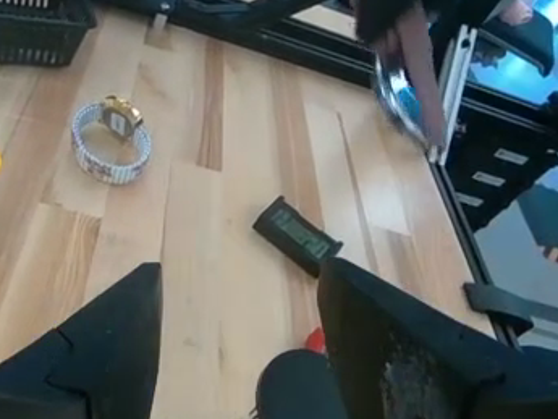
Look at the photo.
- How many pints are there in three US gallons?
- 24 pints
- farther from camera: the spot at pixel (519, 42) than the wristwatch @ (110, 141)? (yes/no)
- Yes
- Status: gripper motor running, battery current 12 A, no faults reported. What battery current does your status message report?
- The status message reports a battery current of 12 A.
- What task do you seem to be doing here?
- I seem to be reaching over a table to pick up one of the small items on it.
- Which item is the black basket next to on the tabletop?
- The black basket is near the wristwatch on the tabletop.
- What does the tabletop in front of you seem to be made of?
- Light-coloured wood
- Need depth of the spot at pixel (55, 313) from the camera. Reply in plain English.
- The spot at pixel (55, 313) has a depth from the camera of 29.3 centimeters.
